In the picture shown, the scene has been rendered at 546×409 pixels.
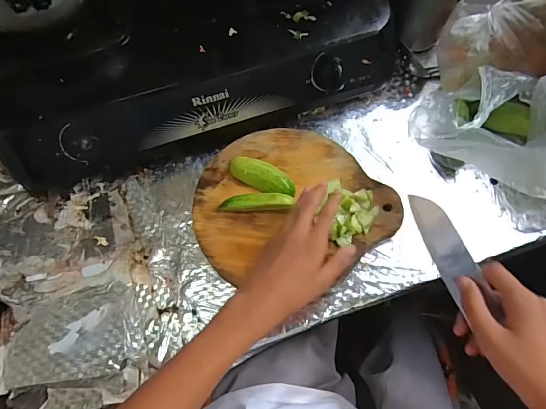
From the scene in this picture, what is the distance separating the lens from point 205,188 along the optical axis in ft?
1.690

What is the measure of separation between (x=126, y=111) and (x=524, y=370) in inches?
21.36

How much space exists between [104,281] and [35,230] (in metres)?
0.132

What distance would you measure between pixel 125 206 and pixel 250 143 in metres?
0.199

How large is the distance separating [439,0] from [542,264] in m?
0.681

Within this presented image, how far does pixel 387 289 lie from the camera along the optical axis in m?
0.459

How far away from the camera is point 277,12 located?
21.28 inches

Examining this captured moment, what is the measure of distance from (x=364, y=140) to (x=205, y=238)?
0.284m

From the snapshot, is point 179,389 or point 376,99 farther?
point 376,99

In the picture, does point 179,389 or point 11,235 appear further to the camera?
point 11,235

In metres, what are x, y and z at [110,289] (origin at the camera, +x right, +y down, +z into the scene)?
(-0.204, 0.106, 0.468)

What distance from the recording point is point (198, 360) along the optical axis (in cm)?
34.4

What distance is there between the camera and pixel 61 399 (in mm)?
410

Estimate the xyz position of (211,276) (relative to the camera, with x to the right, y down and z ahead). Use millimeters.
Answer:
(-78, 92, 476)

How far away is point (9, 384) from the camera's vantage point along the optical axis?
1.387ft

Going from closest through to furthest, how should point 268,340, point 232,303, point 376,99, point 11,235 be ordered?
point 232,303 < point 268,340 < point 11,235 < point 376,99

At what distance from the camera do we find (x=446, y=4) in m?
0.604

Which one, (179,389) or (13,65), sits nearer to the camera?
(179,389)

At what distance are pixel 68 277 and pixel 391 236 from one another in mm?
420

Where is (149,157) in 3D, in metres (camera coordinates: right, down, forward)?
(-0.183, -0.069, 0.550)

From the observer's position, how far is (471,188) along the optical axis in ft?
1.729

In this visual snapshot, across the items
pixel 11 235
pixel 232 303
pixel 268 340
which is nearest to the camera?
pixel 232 303

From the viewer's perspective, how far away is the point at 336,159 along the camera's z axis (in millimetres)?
532
